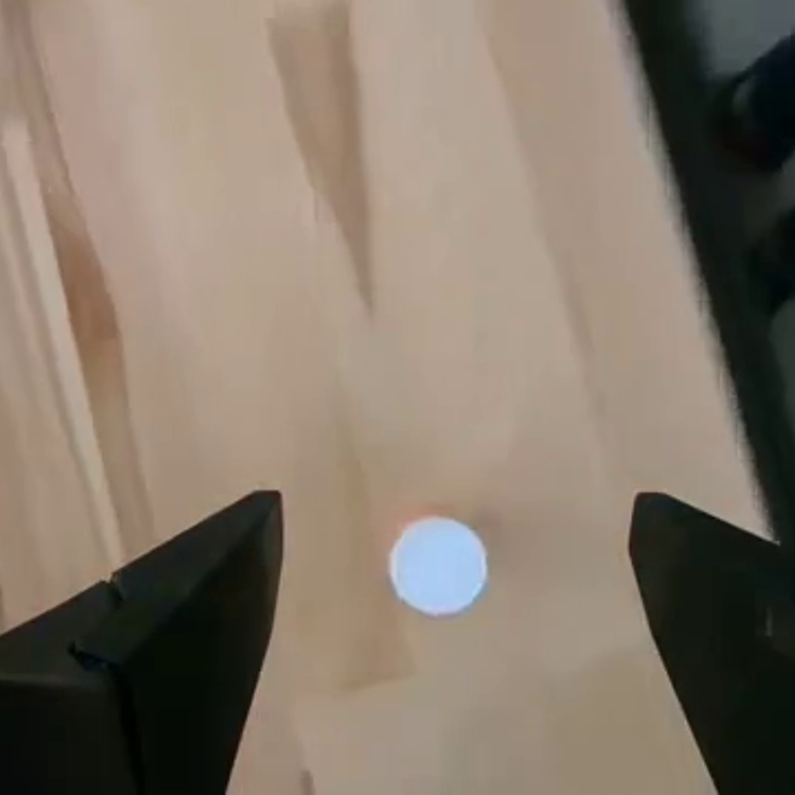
How far ahead of your fingertips is the lone medicine bottle, counting only the way the gripper faces?
8.2 cm along the approach axis.
